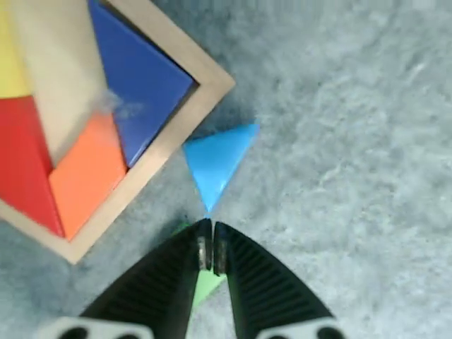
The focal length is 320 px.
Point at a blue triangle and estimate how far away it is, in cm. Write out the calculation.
Position in the image: (214, 157)
Edges: (187, 142), (235, 169)
Size in pixels = √((235 - 187)² + (169 - 142)²) = 55 px
Real size ≈ 2.4 cm
Depth = focal length × real size / size in pixels = 320 × 2.4 / 55 = 14.0 cm
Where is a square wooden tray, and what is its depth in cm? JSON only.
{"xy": [65, 70], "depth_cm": 13.2}
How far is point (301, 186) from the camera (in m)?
0.155
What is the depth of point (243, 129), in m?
0.138
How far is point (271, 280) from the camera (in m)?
0.095
